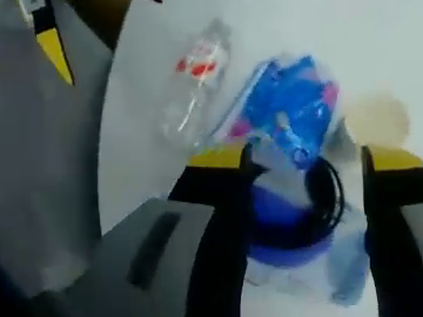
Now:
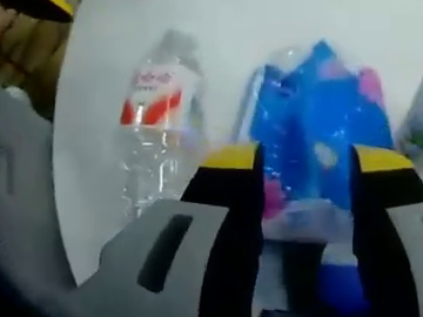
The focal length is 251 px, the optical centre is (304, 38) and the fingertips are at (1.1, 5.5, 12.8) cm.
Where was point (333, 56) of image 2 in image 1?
[312, 67]
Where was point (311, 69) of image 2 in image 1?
[295, 71]
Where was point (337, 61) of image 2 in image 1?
[314, 71]
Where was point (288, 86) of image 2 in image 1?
[280, 75]
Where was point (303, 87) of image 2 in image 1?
[285, 79]
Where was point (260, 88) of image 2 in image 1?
[263, 72]
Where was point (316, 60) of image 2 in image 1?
[301, 66]
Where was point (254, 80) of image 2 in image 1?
[261, 66]
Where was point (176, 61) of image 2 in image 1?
[217, 42]
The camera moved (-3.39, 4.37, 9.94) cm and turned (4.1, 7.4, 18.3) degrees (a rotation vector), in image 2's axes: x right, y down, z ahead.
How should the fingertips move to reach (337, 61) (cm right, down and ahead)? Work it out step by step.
In image 1: (314, 71)
Lens distortion: small
With the camera's turn undone = (314, 71) rotated by (-4.1, -7.4, -18.3) degrees = (295, 89)
Disparity in x = 295 - 337 = -42 px
Pixels from centre = 295 - 304 = -9 px
Depth = (focal length * move right - pixels from centre * move ahead) / disparity = (251 * (-3.39) - (-9) * 9.94) / (-42) = (-850.89 - (-89.46)) / (-42) = -761.43 / (-42) = 18.1 cm
Right of the camera = (x - centre x) * depth / focal length = (337 - 304) * 18.1 / 251 = 2.4 cm
Down from the camera = (y - centre y) * depth / focal length = (61 - 38) * 18.1 / 251 = 1.7 cm
Offset = (right, down, depth) - fingertips = (2.4, 1.7, 18.1) - (1.1, 5.5, 12.8) = (1.3, -3.8, 5.3) cm
Between the fingers? no
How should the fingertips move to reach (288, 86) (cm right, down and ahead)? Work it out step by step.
In image 1: (280, 75)
Lens distortion: small
With the camera's turn undone = (280, 75) rotated by (-4.1, -7.4, -18.3) degrees = (263, 105)
Disparity in x = 263 - 288 = -25 px
Pixels from centre = 263 - 304 = -41 px
Depth = (focal length * move right - pixels from centre * move ahead) / disparity = (251 * (-3.39) - (-41) * 9.94) / (-25) = (-850.89 - (-407.54)) / (-25) = -443.35 / (-25) = 17.7 cm
Right of the camera = (x - centre x) * depth / focal length = (288 - 304) * 17.7 / 251 = -1.1 cm
Down from the camera = (y - centre y) * depth / focal length = (86 - 38) * 17.7 / 251 = 3.4 cm
Offset = (right, down, depth) - fingertips = (-1.1, 3.4, 17.7) - (1.1, 5.5, 12.8) = (-2.2, -2.1, 4.9) cm
Between the fingers? no
